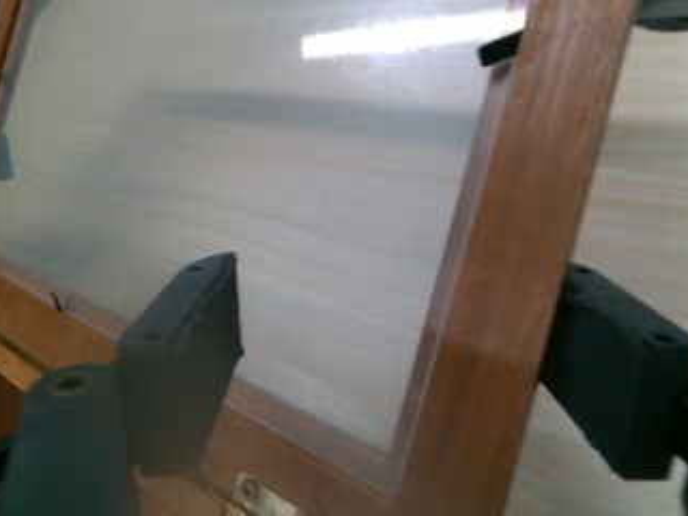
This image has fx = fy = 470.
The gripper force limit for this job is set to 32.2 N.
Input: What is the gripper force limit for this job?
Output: 32.2 N
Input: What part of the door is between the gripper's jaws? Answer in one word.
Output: Frame
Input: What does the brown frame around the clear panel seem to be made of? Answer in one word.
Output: Wood
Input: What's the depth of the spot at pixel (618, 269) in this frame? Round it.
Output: 15cm
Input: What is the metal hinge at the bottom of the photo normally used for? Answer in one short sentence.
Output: It joins two parts so that one can swing open and closed.
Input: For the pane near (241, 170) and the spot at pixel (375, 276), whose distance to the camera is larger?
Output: the pane near (241, 170)
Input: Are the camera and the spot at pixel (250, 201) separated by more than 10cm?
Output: yes
